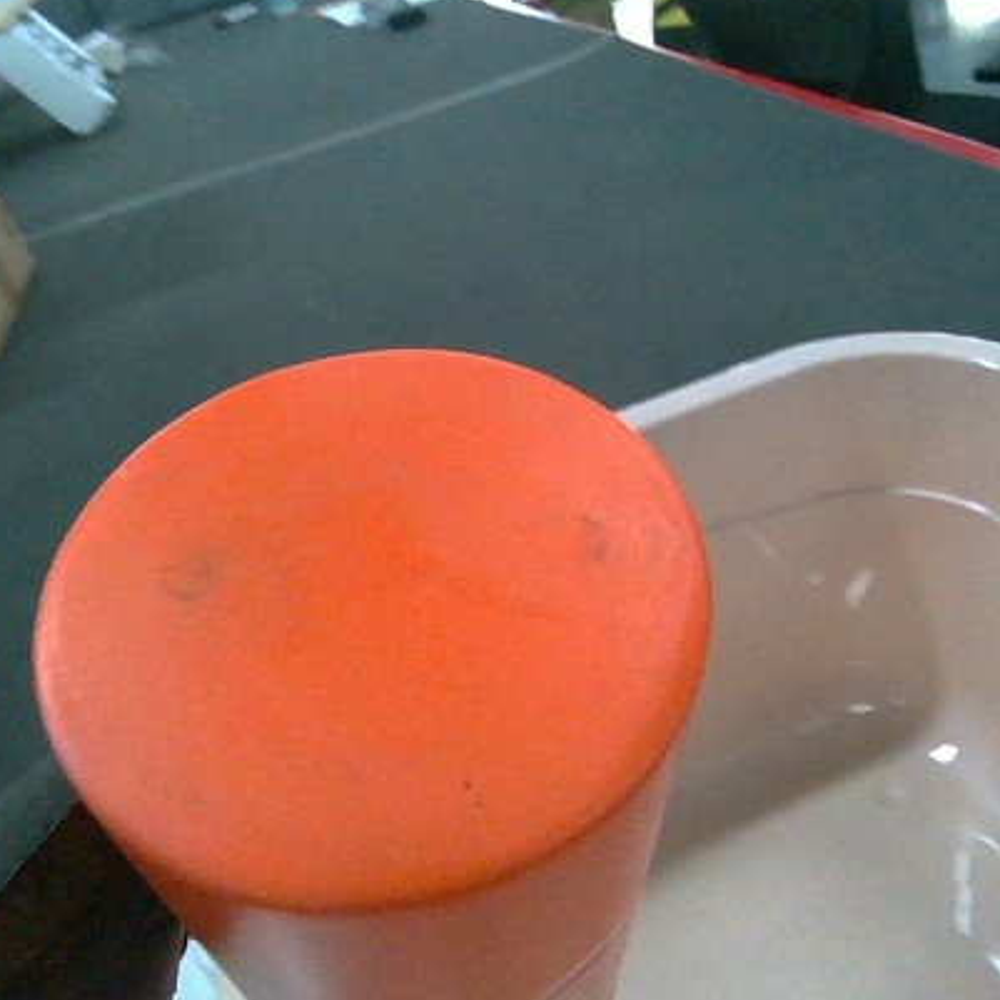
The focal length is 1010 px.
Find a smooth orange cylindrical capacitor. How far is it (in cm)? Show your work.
Pixel: (380, 664)
Endpoints: (40, 609), (666, 782)
Size in pixels = sqrt((666 - 40)**2 + (782 - 609)**2) = 649 px
Physical size ~ 4.3 cm
Distance from the camera = focal length * physical size / size in pixels = 1010 * 4.3 / 649 = 6.7 cm
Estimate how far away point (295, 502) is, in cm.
6.8
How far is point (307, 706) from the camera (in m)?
0.06
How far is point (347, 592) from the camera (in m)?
0.07
